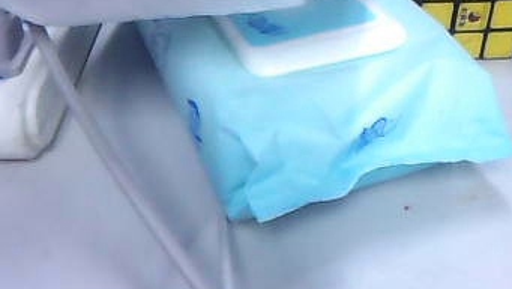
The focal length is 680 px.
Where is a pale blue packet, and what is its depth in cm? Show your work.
Position in the image: (326, 100)
Endpoints: (190, 132), (462, 46)
Span in pixels = √((462 − 190)² + (132 − 46)²) = 285 px
Actual span ≈ 11.4 cm
Depth = focal length × actual span ÷ span in pixels = 680 × 11.4 ÷ 285 = 27.2 cm
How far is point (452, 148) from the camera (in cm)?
25.7
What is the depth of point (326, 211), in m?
0.27
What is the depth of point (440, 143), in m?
0.26
